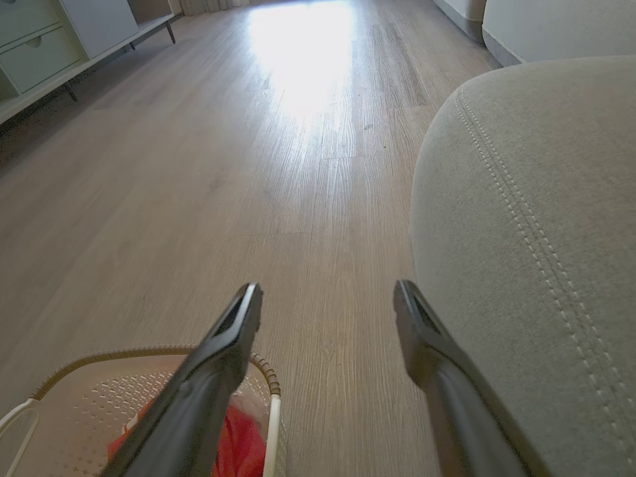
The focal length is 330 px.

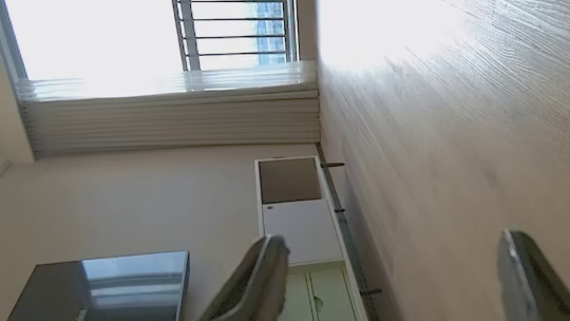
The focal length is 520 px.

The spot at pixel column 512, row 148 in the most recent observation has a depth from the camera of 35.7 in.
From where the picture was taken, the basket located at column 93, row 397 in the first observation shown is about 15.5 in away.
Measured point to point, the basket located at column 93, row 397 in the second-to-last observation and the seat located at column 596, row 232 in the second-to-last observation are 20.2 in apart.
